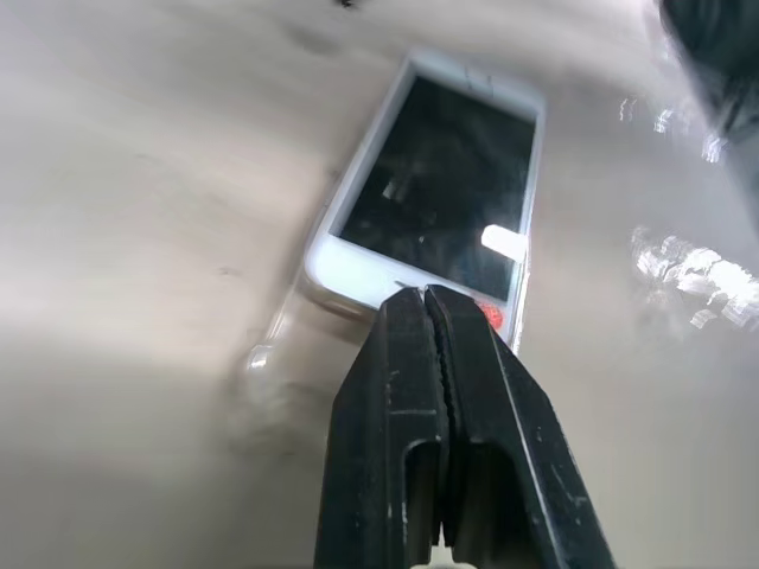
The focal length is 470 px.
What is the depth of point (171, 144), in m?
0.138
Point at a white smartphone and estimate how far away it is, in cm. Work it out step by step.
Pixel: (431, 206)
Edge pixels: (346, 172), (530, 212)
Size in pixels = sqrt((530 - 346)**2 + (212 - 172)**2) = 188 px
Real size ~ 6.0 cm
Depth = focal length * real size / size in pixels = 470 * 6.0 / 188 = 15.0 cm
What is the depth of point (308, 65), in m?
0.175
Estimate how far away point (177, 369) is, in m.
0.099
